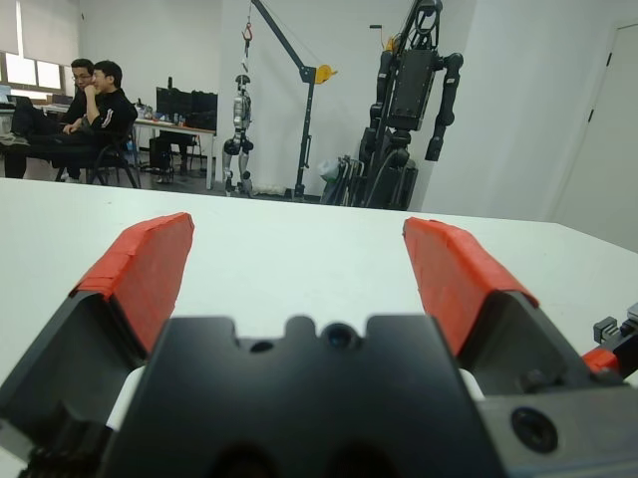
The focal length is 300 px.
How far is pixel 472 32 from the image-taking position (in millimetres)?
2716

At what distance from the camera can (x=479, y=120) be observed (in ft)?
9.811

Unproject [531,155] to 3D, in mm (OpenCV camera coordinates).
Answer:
(2402, -981, 3085)

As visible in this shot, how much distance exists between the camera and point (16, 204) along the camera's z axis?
462 mm

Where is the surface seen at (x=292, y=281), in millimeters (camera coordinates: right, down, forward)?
(-9, 35, 343)

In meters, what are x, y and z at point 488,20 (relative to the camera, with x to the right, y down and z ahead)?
(1.718, -2.094, 2.671)

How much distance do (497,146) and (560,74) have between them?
0.829 metres

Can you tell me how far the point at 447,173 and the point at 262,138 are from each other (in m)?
2.114

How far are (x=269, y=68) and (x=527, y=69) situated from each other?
8.415 ft

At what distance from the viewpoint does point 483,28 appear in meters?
2.700

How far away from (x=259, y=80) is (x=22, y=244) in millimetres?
3556

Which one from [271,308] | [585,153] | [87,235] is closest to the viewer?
[271,308]

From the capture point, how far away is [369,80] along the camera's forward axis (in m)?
3.363

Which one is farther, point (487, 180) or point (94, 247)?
point (487, 180)

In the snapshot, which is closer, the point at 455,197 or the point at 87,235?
the point at 87,235

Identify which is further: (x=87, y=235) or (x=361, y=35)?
(x=361, y=35)

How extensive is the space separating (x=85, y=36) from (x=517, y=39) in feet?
16.618

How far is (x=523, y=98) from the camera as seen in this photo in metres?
2.894

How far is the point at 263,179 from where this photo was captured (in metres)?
3.755

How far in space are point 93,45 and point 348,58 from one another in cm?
339.1

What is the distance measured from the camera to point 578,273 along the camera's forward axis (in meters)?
0.520

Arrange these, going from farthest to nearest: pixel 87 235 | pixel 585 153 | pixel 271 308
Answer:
pixel 585 153, pixel 87 235, pixel 271 308

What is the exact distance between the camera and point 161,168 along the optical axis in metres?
4.217
